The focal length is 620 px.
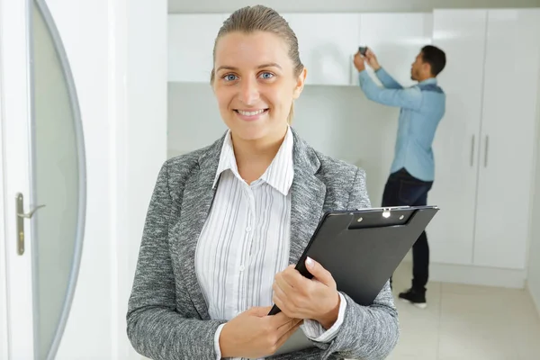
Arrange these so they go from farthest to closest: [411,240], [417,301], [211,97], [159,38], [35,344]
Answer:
1. [211,97]
2. [417,301]
3. [159,38]
4. [35,344]
5. [411,240]

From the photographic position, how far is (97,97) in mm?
2314

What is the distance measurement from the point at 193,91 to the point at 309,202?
4.38 m

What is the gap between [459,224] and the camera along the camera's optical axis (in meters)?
4.54

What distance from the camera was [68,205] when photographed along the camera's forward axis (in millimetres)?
2256

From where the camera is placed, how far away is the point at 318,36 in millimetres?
4621

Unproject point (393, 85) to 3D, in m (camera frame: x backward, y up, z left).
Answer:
(-4.38, 0.67, -0.87)

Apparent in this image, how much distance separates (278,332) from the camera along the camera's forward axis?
1.04 metres

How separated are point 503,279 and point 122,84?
335cm

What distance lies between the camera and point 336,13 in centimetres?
459

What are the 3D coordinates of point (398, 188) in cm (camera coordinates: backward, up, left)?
(-413, -6, -85)

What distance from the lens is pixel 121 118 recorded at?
2.42m

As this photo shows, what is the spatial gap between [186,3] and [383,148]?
2059 millimetres

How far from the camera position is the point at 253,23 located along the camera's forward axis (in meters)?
1.12

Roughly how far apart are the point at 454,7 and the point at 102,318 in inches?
144

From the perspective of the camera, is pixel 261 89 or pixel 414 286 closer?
pixel 261 89

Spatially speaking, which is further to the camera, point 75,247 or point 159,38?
point 159,38

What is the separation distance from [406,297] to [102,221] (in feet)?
8.08

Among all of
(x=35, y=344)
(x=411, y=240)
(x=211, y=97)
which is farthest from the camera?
(x=211, y=97)

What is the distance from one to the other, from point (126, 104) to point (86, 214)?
46cm

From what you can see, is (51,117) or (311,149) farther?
(51,117)

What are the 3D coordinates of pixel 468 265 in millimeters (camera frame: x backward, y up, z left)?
(-4609, -632, -1475)

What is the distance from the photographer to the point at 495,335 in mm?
3672
